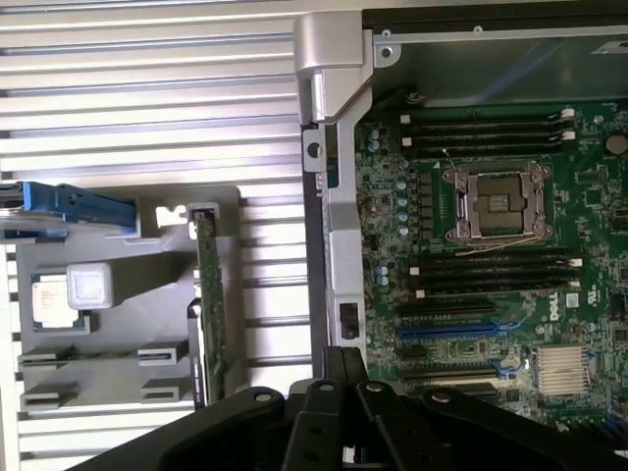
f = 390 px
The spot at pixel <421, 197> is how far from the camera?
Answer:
~35.1 cm
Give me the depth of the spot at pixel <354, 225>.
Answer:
~21.0 cm
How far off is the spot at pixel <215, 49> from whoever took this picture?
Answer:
~37.6 cm
